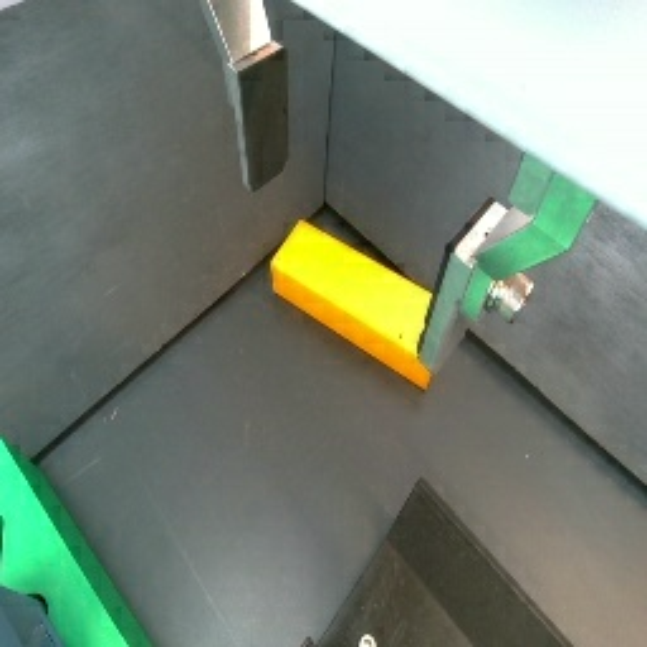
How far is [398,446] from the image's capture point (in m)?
0.298

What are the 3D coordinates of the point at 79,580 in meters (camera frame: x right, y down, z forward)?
(-0.128, 0.103, 0.212)

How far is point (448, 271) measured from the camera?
11.8 centimetres

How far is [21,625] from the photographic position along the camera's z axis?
0.589 feet

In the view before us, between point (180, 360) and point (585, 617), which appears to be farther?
point (180, 360)

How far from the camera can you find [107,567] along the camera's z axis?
26.1 centimetres

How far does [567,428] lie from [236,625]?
26.4cm

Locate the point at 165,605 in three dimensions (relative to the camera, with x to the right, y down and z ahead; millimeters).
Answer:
(-96, 134, 251)

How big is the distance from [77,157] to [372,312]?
240mm

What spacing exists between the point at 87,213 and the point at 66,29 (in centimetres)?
9.9

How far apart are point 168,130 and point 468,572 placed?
326mm

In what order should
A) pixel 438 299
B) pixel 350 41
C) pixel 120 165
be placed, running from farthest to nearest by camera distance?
pixel 350 41 → pixel 120 165 → pixel 438 299

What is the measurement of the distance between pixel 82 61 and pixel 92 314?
14.1 centimetres

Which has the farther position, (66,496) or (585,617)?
(66,496)

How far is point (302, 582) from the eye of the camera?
0.256m

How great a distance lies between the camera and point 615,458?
29.2 cm

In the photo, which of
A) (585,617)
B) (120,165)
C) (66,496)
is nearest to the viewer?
(585,617)

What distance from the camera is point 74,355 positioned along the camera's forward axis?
0.298 meters

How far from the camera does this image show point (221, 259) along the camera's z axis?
1.155 ft

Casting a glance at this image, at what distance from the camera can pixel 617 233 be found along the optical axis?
283 mm

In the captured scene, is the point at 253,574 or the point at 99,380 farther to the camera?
the point at 99,380

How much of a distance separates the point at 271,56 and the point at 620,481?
0.318 meters

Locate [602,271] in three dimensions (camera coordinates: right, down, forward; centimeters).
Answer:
(21.1, -3.0, 28.7)
